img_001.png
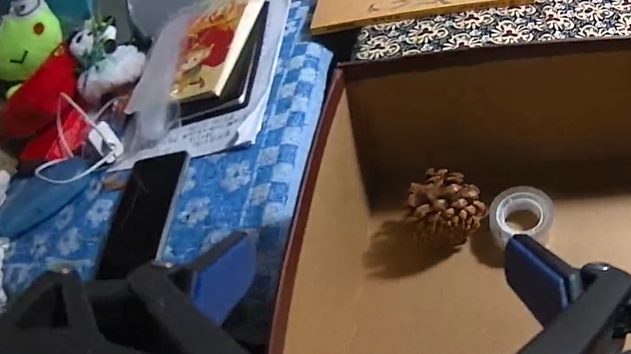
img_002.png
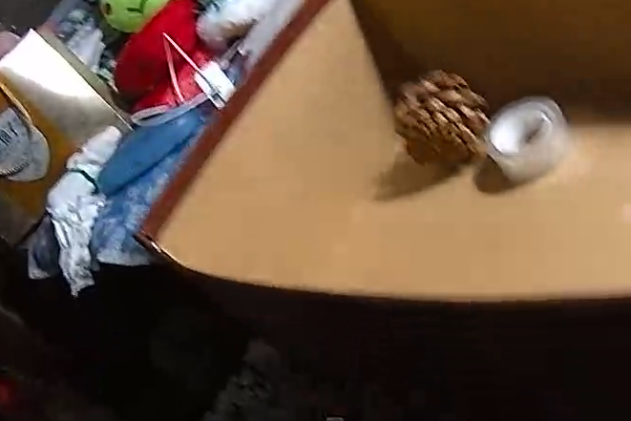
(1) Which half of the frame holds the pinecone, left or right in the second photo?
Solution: Right
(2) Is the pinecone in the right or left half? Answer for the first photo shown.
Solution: Right
